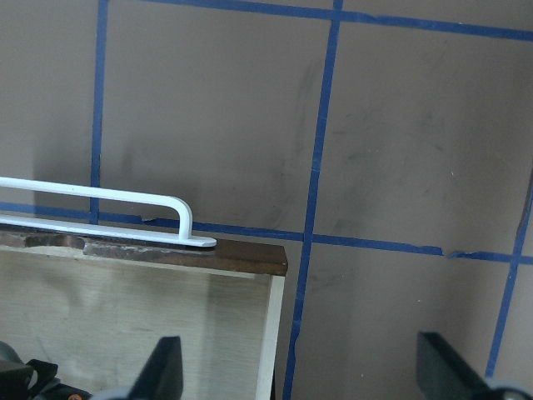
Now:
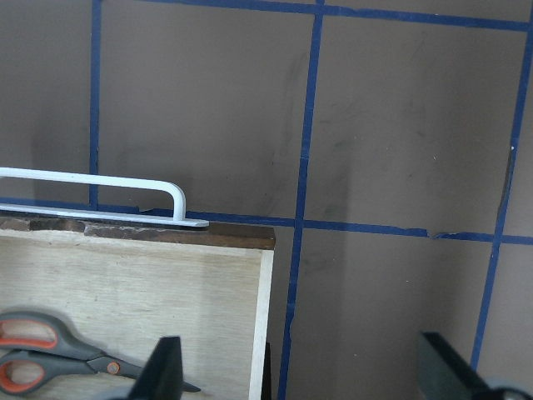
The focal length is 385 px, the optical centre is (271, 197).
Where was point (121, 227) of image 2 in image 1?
[122, 247]
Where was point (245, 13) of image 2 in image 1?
[258, 17]
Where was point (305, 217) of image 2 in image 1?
[314, 232]
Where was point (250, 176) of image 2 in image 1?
[258, 187]
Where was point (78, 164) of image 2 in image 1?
[79, 171]
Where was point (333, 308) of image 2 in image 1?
[341, 327]
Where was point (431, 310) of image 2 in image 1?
[443, 331]
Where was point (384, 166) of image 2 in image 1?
[399, 180]
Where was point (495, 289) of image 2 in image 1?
[511, 312]
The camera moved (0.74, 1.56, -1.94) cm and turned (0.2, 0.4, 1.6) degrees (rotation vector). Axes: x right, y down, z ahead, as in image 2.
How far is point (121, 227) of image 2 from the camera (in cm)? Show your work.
In image 1: (122, 247)
Lens distortion: small
With the camera's turn undone = (122, 247) rotated by (-0.2, -0.4, -1.6) degrees = (120, 253)
Shift in y = 253 - 227 = 26 px
Pixels from centre = 253 - 197 = 56 px
Depth = (focal length · move down - pixels from centre · move ahead) / shift = (385 · 1.56 - 56 · (-1.94)) / 26 = (600.6 - (-108.64)) / 26 = 709.24 / 26 = 27.3 cm
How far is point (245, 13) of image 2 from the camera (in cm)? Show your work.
In image 1: (258, 17)
Lens distortion: small
With the camera's turn undone = (258, 17) rotated by (-0.2, -0.4, -1.6) degrees = (250, 19)
Shift in y = 19 - 13 = 6 px, too small to triangulate
Depth ≈ 42.3 cm
